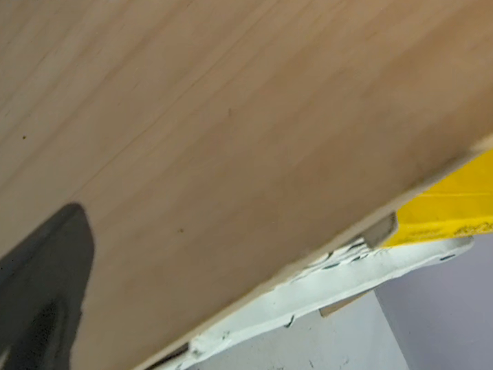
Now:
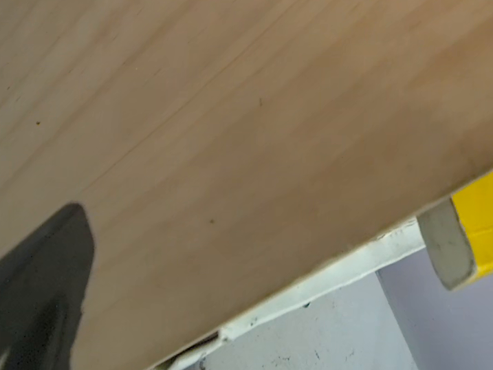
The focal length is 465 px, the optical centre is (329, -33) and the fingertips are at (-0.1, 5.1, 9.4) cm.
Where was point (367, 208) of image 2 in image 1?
[324, 214]
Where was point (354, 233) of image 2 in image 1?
[312, 238]
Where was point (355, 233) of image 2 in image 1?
[312, 238]
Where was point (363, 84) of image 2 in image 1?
[323, 92]
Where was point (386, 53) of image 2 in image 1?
[345, 63]
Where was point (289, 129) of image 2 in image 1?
[255, 138]
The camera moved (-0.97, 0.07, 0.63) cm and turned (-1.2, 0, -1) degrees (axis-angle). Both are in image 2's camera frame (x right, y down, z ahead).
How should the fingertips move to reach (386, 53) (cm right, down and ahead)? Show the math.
Same point in image 1: (345, 63)
Lens distortion: small
With the camera's turn undone = (345, 63) rotated by (1.2, 0, 1) degrees = (343, 53)
Parallax in x = 343 − 386 = -43 px
Pixels from centre = 343 − 329 = 14 px
Depth = (focal length × move right − pixels from centre × move ahead) ÷ parallax = (465 × (-0.97) − 14 × 0.63) ÷ (-43) = (-451.05 − 8.82) ÷ (-43) = -459.87 ÷ (-43) = 10.7 cm
Right of the camera = (x − centre x) × depth ÷ focal length = (386 − 329) × 10.7 ÷ 465 = 1.3 cm
Down from the camera = (y − centre y) × depth ÷ focal length = (53 − (-33)) × 10.7 ÷ 465 = 2.0 cm
From the fingertips = (right, down, depth) − fingertips = (1.3, 2.0, 10.7) − (-0.1, 5.1, 9.4) = (1.4, -3.1, 1.3) cm
Between the fingers? no
